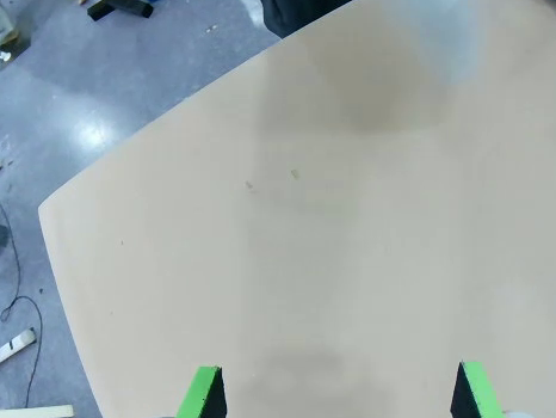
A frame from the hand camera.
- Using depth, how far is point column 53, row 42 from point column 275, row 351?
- 234.2cm.
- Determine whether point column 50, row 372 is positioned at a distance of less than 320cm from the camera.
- Yes.
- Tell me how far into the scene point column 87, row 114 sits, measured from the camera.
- 183.5cm.
